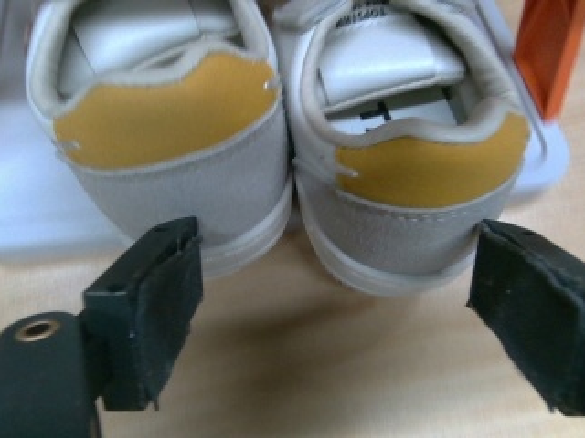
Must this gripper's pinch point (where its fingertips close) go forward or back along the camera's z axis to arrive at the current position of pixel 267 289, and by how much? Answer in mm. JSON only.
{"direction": "forward", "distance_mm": 31}

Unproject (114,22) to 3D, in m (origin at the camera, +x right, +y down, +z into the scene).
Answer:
(-0.048, -0.053, 0.108)

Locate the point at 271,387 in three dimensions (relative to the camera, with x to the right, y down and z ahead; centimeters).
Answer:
(-0.7, 5.6, 13.1)

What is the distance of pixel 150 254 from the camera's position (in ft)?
0.244

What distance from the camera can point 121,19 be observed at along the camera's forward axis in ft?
0.354

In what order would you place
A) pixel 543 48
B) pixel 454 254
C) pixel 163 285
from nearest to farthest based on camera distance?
pixel 163 285
pixel 454 254
pixel 543 48

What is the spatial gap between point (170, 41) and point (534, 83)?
5.99 inches

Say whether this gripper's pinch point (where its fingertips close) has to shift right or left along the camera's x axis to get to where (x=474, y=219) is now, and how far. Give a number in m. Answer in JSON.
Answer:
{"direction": "right", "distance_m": 0.030}

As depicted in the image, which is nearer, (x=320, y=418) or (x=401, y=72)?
(x=401, y=72)

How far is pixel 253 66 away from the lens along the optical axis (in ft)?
0.243

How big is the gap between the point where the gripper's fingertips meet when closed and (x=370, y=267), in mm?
14

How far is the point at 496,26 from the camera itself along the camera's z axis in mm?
191

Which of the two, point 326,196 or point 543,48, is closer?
point 326,196

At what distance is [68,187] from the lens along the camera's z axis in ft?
0.482

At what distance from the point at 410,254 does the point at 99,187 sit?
0.234 ft

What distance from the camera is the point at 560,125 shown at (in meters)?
0.184

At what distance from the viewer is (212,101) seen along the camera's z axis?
0.233 ft

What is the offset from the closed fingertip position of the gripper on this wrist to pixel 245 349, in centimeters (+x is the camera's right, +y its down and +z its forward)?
(-2.7, 3.7, 2.2)

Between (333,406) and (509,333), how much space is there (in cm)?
6.9

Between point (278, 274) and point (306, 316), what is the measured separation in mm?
18

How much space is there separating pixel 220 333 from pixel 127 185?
2.90 inches

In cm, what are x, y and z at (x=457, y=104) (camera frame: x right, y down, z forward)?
(4.4, -3.1, 10.5)

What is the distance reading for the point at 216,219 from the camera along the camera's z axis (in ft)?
0.309

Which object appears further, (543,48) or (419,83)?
(543,48)

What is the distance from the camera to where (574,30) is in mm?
150

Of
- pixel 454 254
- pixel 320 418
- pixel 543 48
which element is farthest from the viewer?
pixel 543 48

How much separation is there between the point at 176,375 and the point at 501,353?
0.372 ft
